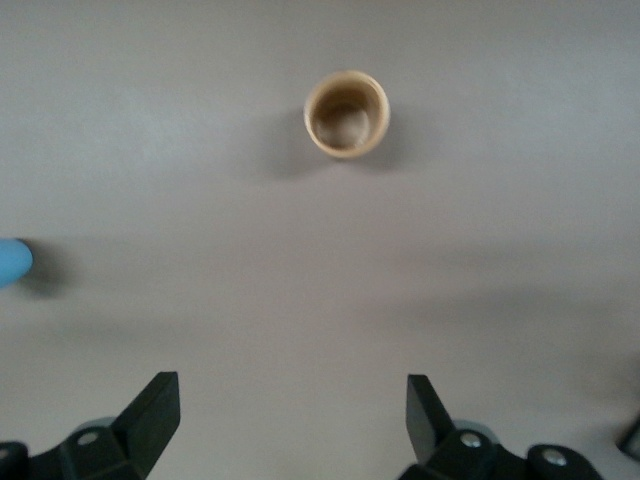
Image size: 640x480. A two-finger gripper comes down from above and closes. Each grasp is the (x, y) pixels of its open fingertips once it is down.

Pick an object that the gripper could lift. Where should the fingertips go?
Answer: [[367, 127], [390, 135]]

